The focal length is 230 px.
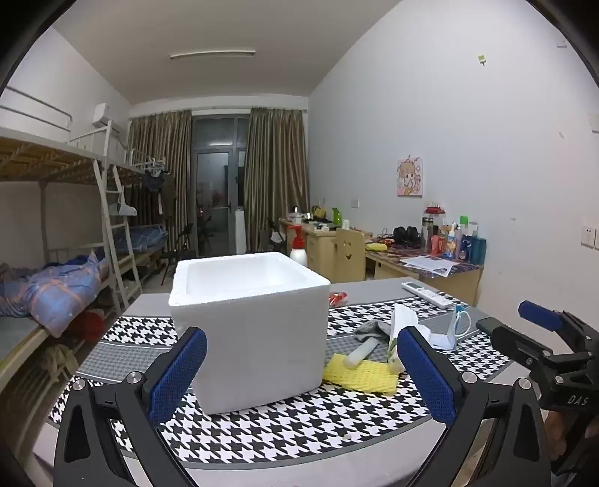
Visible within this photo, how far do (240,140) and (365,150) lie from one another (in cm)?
252.5

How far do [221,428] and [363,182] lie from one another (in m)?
2.397

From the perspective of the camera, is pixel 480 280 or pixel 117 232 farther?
pixel 117 232

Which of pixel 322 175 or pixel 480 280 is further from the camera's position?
pixel 322 175

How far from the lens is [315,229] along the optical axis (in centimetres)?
216.3

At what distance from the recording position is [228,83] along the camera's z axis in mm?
2897

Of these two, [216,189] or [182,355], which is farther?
[216,189]

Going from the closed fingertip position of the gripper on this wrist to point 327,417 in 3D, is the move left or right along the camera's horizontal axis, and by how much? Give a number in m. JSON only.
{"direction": "right", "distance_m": 0.033}

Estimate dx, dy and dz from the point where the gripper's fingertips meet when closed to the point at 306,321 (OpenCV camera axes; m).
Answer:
(0.006, 0.031, 0.117)

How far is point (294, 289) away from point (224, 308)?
0.072 m

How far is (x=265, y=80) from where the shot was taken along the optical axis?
292.1 centimetres

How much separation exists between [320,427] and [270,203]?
3.878 meters

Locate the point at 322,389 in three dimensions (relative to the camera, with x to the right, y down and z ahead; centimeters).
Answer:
(3.0, 18.2, 29.1)

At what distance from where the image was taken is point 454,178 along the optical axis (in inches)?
45.78

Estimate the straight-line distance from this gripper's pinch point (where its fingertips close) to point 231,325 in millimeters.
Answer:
112

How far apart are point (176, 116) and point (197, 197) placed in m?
1.597

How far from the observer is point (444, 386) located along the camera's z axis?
0.060 metres

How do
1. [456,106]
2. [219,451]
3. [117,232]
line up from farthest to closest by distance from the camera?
1. [117,232]
2. [456,106]
3. [219,451]

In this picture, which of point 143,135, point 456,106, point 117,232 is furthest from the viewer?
point 143,135

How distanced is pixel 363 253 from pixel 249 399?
1111mm

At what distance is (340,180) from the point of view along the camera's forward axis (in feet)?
9.024

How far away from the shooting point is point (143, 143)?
297.1cm

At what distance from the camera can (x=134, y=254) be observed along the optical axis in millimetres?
2425

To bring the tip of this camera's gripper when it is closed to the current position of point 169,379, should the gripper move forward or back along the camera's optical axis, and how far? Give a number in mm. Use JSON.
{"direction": "back", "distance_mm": 63}

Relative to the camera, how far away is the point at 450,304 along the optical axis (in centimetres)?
52.2

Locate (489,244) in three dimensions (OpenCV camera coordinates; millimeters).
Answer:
(1053, -93, 972)

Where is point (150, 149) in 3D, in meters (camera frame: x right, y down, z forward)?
(-2.635, -1.952, 3.047)
